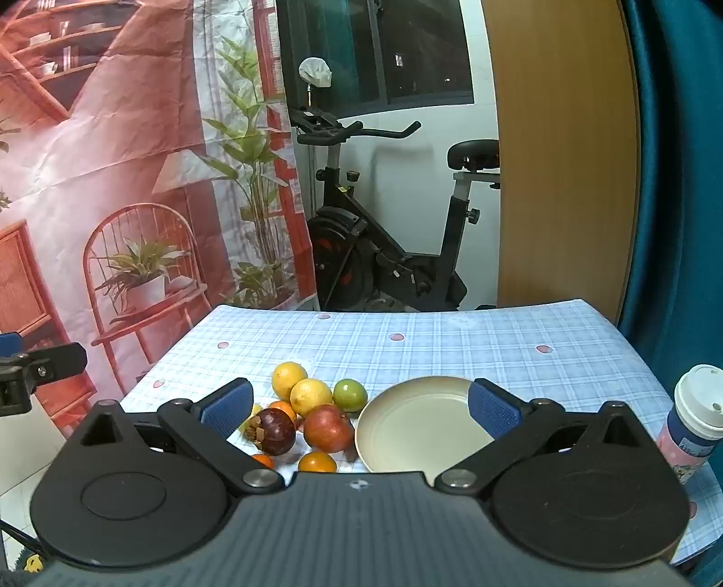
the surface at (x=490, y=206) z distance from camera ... 126.5 centimeters
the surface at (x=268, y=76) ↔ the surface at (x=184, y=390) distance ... 115.7 centimeters
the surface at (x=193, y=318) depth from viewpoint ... 108.4 centimeters
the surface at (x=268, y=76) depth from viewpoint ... 106.8 centimeters
